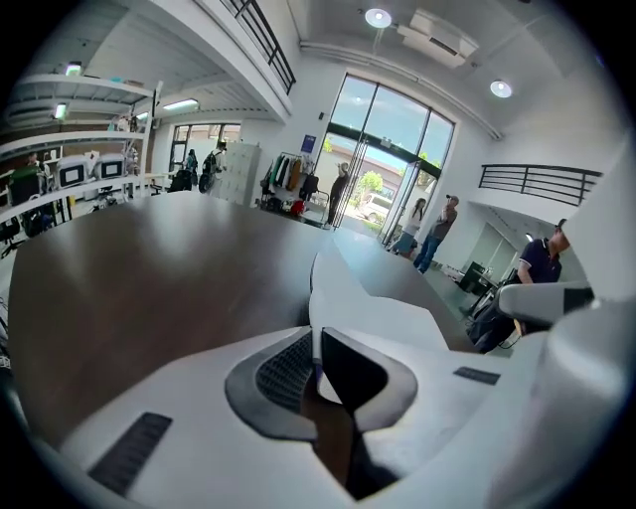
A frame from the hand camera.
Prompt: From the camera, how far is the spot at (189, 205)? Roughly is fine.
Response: It's roughly 18 in from the lens.

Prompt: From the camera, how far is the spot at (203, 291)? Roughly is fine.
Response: It's roughly 8 in from the lens.

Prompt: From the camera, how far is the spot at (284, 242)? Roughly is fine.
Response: It's roughly 16 in from the lens.

